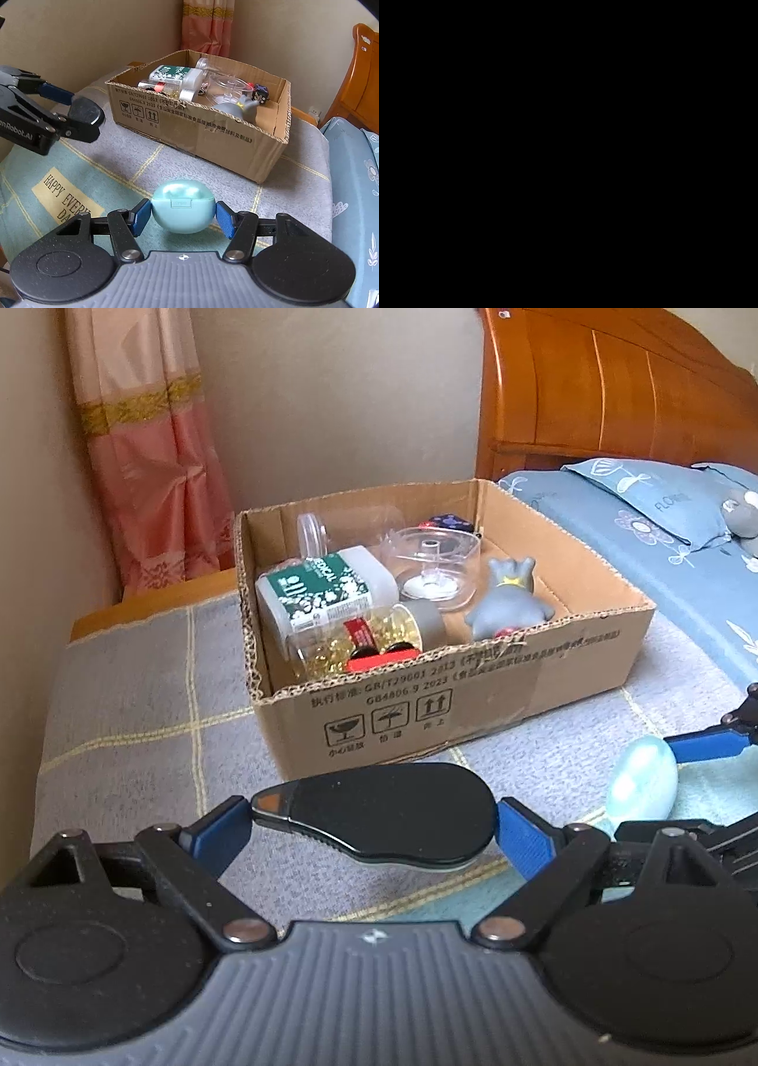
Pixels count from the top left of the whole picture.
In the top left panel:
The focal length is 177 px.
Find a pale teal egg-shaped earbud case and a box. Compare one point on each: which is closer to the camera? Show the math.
Pale teal egg-shaped earbud case: pixel (182, 208), depth ≈ 12.8 cm
Box: pixel (213, 137), depth ≈ 19.7 cm
Depths: 12.8 < 19.7
Closer to the camera: pale teal egg-shaped earbud case
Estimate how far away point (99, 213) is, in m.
0.178
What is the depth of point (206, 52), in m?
0.699
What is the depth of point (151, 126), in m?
0.236
